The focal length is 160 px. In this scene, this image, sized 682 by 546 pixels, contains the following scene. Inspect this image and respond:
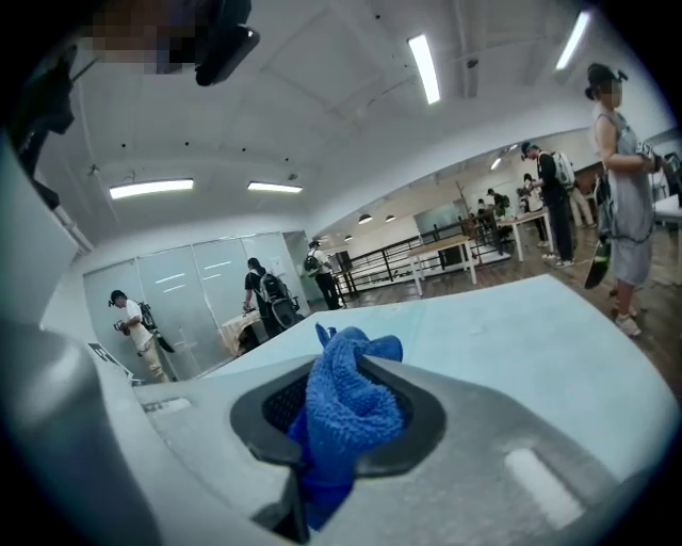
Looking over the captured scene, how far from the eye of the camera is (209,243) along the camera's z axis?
262.6 cm

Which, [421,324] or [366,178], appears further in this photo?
[366,178]

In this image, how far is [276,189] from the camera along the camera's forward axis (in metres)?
2.745

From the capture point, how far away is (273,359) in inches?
21.68

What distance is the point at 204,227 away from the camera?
2573 mm

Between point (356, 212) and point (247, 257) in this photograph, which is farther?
point (356, 212)

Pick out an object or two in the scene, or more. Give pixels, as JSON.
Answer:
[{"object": "cloth", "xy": [342, 411]}]

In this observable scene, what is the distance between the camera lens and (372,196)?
139.30 inches

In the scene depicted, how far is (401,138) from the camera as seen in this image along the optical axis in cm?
275.4

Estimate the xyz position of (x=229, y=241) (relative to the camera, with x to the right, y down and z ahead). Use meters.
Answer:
(-2.405, -0.731, 2.962)

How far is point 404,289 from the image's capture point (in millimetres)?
3159

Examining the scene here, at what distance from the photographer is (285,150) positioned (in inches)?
107.65

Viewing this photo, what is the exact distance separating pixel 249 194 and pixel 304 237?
1900 mm

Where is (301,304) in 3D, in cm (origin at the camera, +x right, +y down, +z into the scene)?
(-109.6, 73.5, 406.0)

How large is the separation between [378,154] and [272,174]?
2.488 meters

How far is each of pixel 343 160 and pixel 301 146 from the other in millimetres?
1191

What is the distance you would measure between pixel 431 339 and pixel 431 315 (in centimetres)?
14.0

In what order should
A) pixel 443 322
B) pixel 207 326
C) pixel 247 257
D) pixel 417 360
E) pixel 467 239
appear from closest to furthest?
1. pixel 417 360
2. pixel 443 322
3. pixel 467 239
4. pixel 207 326
5. pixel 247 257
